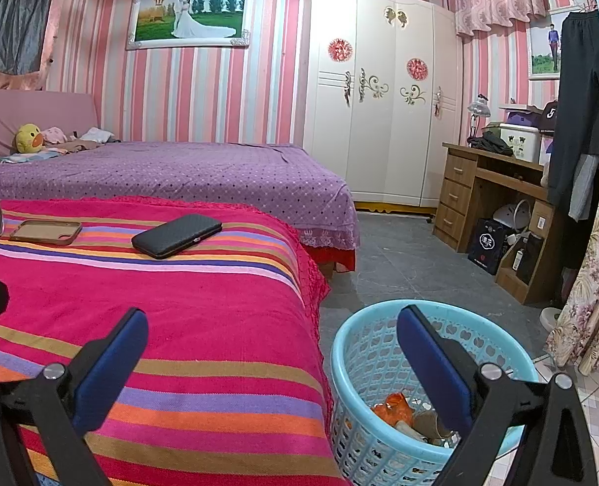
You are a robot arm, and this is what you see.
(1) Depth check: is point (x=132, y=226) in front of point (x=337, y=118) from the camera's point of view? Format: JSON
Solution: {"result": true}
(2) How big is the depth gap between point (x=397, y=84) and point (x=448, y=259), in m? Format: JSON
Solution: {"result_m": 0.50}
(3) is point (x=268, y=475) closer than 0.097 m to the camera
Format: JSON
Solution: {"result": false}
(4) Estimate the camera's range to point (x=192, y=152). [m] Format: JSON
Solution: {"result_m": 1.84}
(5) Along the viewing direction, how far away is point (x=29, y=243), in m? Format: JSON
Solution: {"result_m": 0.38}
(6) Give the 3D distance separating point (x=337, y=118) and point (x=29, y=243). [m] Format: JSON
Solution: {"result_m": 2.41}
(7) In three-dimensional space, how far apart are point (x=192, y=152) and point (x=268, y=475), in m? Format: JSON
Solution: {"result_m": 1.96}
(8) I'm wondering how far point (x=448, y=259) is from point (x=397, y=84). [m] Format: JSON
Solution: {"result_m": 1.59}
